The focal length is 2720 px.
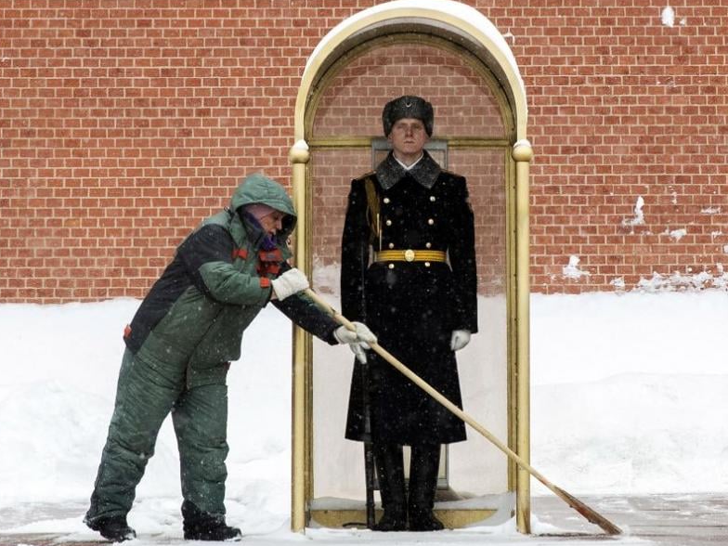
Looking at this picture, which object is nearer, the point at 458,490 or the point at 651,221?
the point at 458,490

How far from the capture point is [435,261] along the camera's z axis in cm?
1150

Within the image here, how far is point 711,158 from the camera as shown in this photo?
63.1 ft

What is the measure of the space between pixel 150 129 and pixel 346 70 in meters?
7.36

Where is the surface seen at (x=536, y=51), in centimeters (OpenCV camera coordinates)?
(122, -157, 1926)

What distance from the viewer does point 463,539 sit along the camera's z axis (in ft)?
34.7

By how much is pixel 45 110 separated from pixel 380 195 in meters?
8.17

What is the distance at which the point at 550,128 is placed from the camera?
1916cm

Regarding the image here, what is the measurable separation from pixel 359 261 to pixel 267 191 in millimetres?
895

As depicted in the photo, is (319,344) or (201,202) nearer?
(319,344)

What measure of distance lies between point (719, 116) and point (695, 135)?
0.22 metres

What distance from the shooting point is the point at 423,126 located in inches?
453

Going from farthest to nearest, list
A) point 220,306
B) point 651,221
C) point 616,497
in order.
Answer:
point 651,221
point 616,497
point 220,306

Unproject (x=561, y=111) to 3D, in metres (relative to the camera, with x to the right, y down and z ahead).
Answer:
(1.39, -1.14, 19.21)

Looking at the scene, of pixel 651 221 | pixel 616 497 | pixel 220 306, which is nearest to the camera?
pixel 220 306

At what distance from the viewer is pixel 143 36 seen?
759 inches

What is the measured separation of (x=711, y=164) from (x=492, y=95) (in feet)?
24.5

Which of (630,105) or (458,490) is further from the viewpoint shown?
(630,105)

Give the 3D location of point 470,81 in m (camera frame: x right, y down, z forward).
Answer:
(0.47, -0.85, 12.00)

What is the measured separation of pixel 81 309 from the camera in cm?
1912

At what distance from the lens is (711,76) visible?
19308 millimetres

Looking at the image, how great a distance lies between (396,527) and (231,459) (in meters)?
5.31

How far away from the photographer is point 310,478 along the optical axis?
1160 centimetres
